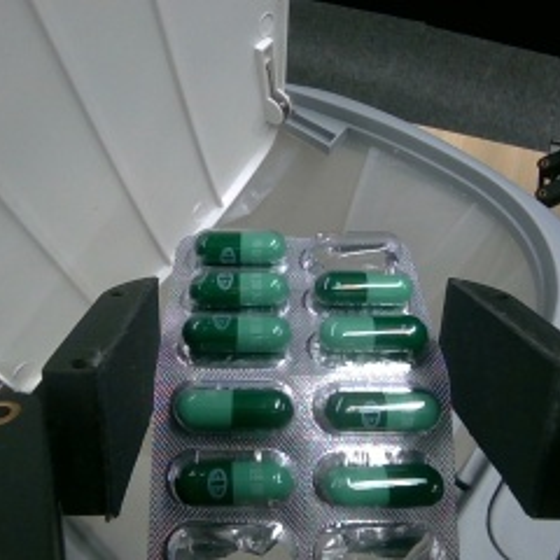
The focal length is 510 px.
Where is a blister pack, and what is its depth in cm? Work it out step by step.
Position in the image: (302, 409)
Opposite edges: (155, 394), (449, 394)
Apparent span = 449 − 155 = 294 px
Real span ≈ 5.3 cm
Distance = focal length × real span ÷ apparent span = 510 × 5.3 ÷ 294 = 9.2 cm
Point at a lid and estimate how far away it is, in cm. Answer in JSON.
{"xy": [10, 141], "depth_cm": 12.5}
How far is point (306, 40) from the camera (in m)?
1.517
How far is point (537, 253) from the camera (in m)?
0.168
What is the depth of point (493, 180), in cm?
17.8
